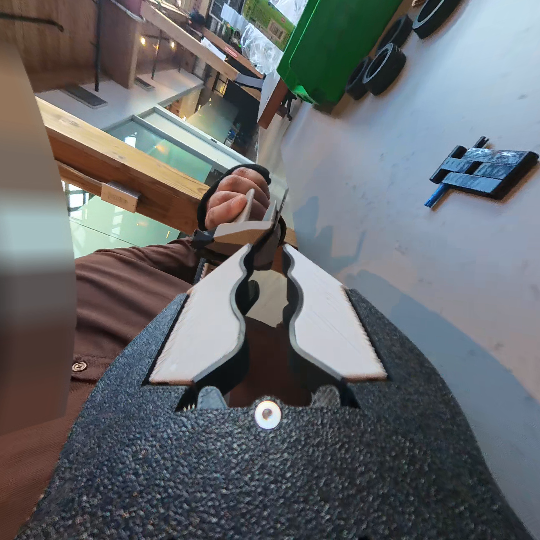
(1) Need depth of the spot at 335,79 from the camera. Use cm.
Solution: Roughly 36.3 cm from the viewpoint.
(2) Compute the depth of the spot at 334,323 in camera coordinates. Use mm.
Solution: Roughly 81 mm.
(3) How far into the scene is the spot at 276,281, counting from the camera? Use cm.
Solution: 199.1 cm or so.
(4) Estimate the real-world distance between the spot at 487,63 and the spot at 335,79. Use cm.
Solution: Looks like 25.8 cm.
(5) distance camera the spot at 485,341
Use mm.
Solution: About 109 mm.
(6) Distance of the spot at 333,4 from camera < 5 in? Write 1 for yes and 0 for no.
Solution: 0
